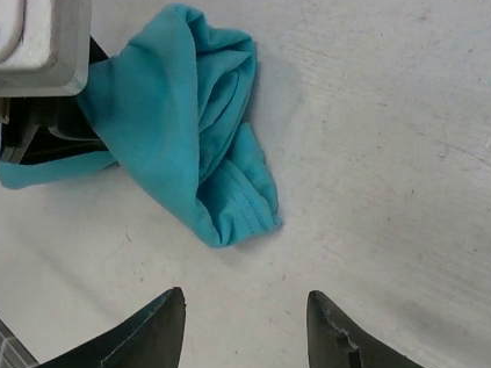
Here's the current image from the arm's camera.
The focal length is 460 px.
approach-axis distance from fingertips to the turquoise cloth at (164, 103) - 129 millimetres
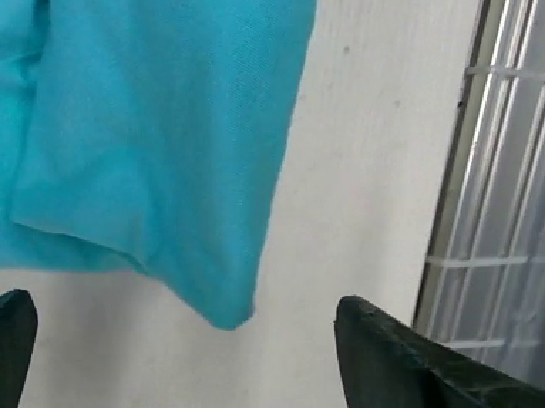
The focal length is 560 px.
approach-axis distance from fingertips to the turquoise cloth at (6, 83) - 78 millimetres
